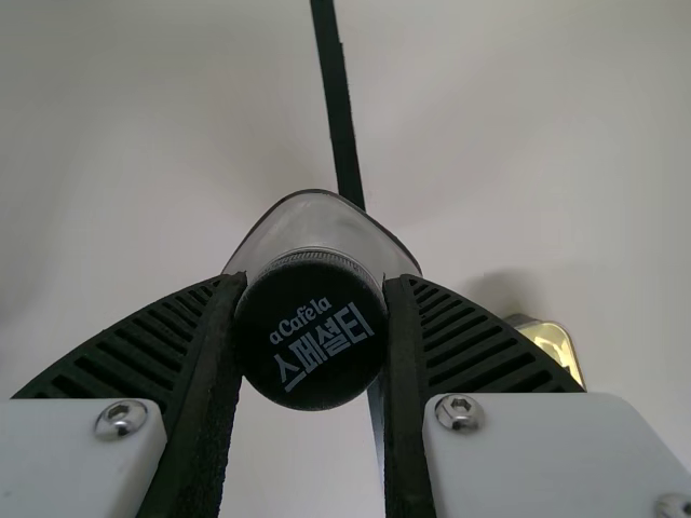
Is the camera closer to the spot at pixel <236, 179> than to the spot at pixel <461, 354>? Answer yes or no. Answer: no
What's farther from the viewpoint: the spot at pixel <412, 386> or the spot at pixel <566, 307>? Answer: the spot at pixel <566, 307>
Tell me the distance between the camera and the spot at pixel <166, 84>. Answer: around 326 mm
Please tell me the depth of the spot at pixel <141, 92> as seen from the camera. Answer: around 326 mm
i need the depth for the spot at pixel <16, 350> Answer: around 329 mm
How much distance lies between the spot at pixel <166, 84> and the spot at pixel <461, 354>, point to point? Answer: around 329 mm
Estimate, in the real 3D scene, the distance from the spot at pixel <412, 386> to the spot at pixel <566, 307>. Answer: around 309 mm
